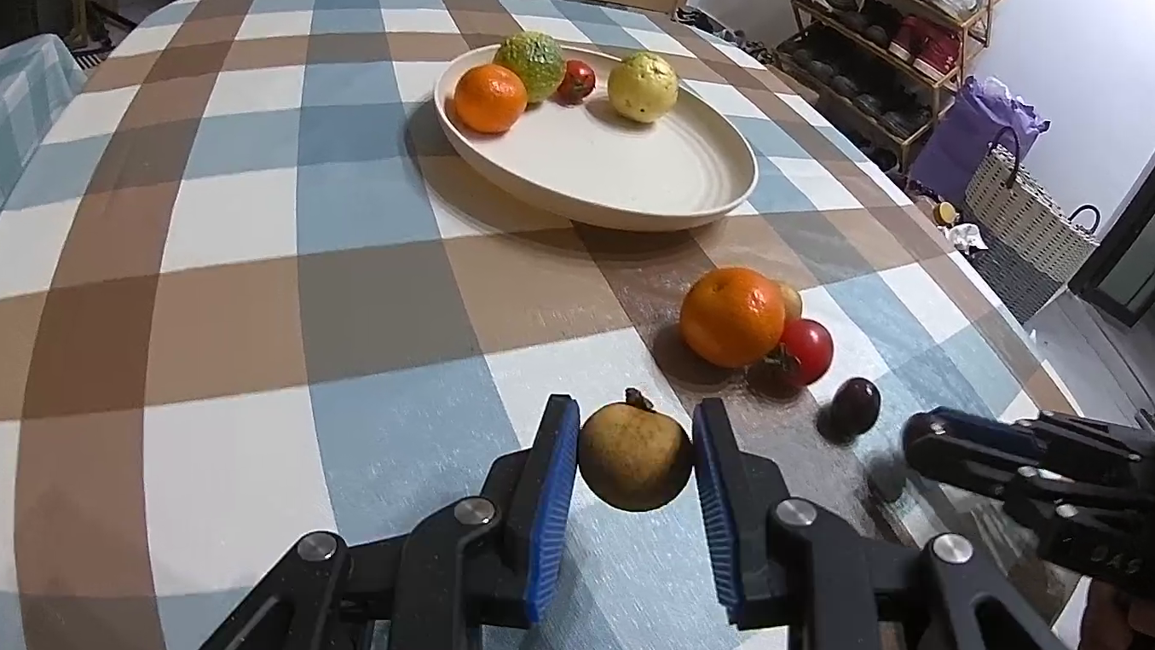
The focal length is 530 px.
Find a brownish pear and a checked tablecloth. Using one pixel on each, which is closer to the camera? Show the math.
Brownish pear: pixel (637, 460), depth ~ 10.9 cm
Checked tablecloth: pixel (249, 287), depth ~ 16.6 cm
Depths: 10.9 < 16.6
Answer: brownish pear
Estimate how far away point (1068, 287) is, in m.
1.73
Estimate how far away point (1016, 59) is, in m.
1.29
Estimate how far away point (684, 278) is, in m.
0.26
